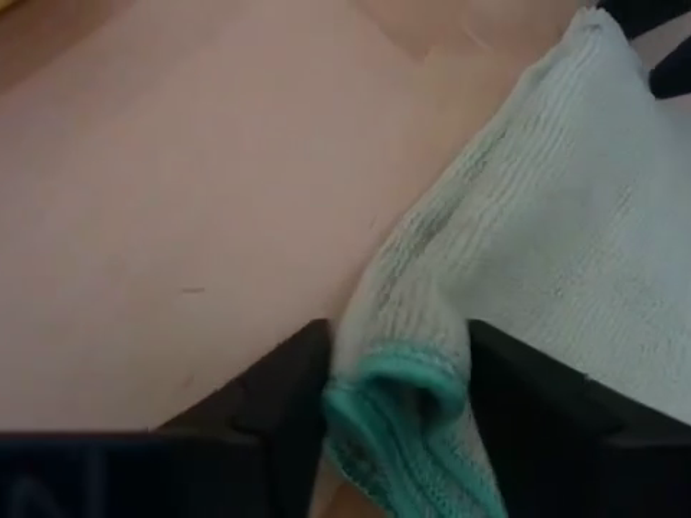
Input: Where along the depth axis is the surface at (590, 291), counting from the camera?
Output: 13 cm
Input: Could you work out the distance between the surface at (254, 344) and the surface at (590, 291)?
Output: 10 cm
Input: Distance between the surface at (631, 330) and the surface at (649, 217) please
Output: 4 cm
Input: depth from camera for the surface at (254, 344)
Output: 10 cm
